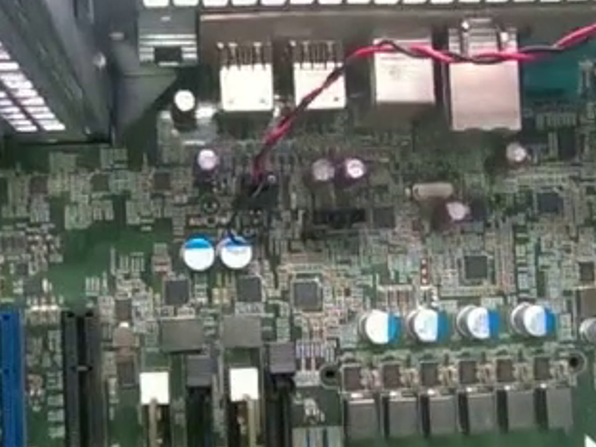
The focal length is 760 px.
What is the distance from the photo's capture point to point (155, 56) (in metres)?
0.174

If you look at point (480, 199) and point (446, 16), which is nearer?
point (446, 16)

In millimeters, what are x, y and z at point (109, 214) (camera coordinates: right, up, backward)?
(-49, 2, -193)

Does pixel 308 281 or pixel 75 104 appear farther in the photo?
pixel 308 281

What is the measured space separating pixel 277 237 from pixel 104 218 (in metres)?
0.045

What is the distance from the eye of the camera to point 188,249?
0.187 meters

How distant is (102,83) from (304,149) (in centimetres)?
5.6

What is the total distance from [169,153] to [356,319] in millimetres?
65

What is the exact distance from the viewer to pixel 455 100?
0.586ft

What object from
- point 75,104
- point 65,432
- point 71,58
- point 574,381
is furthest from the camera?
point 574,381

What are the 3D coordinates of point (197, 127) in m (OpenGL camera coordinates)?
(-0.026, 0.025, -0.196)

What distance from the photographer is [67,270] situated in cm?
19.0

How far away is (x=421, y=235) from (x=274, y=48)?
0.063 m

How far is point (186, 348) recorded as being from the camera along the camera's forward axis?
7.46 inches

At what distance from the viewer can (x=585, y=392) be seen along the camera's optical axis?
0.681ft

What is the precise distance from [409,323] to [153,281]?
6.7 cm

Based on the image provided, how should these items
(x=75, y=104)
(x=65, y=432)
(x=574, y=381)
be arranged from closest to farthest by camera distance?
(x=75, y=104) < (x=65, y=432) < (x=574, y=381)

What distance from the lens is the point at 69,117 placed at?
0.170m

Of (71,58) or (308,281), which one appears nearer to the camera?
(71,58)

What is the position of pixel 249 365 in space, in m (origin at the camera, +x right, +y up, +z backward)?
(-0.012, -0.036, -0.190)

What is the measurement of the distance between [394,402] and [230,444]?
0.141 ft

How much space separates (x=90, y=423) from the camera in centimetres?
18.2

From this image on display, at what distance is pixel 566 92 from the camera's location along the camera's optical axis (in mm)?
212
